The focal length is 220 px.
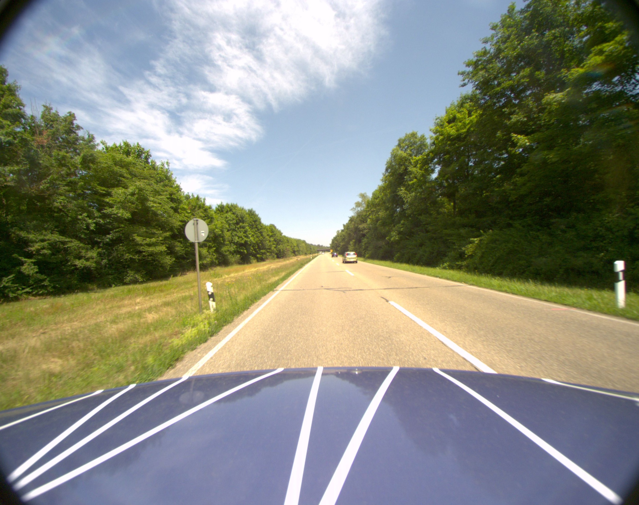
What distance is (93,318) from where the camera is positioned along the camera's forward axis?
27.3 feet

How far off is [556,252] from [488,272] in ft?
11.1

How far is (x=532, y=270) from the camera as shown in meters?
10.5

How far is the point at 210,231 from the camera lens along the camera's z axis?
35.0 m

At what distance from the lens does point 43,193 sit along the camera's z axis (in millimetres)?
14632

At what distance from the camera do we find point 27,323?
24.9 ft

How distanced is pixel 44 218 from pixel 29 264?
18.0ft

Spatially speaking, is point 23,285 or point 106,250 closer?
point 23,285

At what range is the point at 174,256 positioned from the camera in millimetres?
25152

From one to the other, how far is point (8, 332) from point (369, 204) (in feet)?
124

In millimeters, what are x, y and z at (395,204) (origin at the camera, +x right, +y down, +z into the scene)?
(9599, -6548, 29037)

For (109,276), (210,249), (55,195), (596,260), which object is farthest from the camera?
(210,249)

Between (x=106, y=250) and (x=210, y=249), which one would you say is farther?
(x=210, y=249)

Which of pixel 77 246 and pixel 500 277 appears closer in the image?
pixel 500 277

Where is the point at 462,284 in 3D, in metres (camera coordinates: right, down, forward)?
(6.18, 1.28, 9.79)

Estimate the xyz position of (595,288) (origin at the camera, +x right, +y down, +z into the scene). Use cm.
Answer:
(1012, 124, 825)

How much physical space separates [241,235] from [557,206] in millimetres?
45706

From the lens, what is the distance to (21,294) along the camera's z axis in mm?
12050

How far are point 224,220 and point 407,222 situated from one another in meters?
36.0

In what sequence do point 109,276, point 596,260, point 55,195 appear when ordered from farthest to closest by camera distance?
point 109,276
point 55,195
point 596,260

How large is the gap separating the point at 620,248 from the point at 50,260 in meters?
27.4

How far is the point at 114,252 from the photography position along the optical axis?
1863 cm

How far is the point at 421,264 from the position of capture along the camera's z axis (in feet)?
69.2
